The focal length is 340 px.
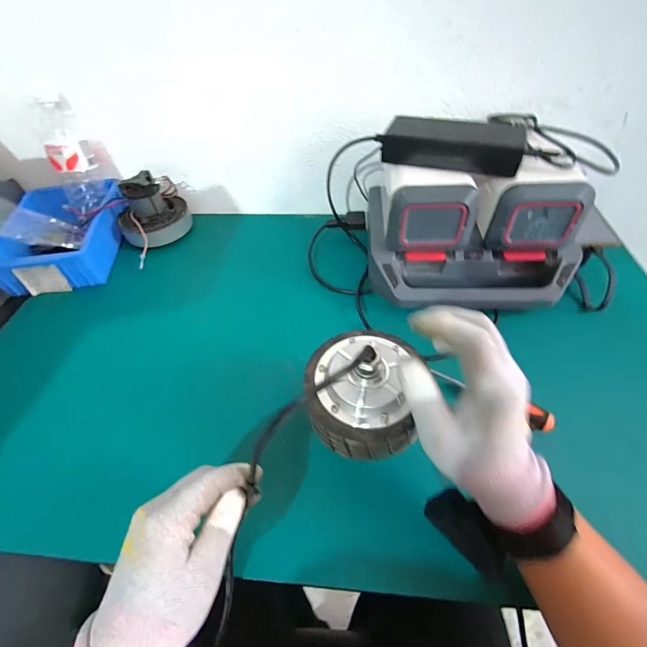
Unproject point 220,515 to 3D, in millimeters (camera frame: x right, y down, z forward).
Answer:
(-77, 144, 258)

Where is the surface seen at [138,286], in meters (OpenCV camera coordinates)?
(-0.324, -0.064, 0.601)

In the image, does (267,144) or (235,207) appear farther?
(235,207)

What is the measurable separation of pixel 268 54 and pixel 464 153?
0.33 meters

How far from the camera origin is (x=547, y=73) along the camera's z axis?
507 mm

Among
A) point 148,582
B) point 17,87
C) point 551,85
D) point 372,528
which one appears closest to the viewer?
point 148,582

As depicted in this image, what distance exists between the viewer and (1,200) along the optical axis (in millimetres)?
608

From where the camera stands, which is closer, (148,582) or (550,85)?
(148,582)

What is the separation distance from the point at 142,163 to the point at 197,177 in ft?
0.32

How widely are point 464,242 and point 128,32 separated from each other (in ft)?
1.91

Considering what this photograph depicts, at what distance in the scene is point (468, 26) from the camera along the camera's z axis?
473 mm

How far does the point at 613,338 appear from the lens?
1.556 feet

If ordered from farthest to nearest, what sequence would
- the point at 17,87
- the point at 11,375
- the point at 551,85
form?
the point at 17,87, the point at 551,85, the point at 11,375

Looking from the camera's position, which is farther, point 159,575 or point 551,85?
point 551,85

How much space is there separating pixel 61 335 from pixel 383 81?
0.61 meters

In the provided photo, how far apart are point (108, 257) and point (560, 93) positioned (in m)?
0.79

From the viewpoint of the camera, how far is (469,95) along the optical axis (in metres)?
0.53

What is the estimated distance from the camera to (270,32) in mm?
496

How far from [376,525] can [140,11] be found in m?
0.74

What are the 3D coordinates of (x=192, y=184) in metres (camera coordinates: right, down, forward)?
(-0.260, -0.275, 0.681)

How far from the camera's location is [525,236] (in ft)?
1.47

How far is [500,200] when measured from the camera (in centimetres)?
43.4

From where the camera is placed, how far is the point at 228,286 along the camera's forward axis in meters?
0.62
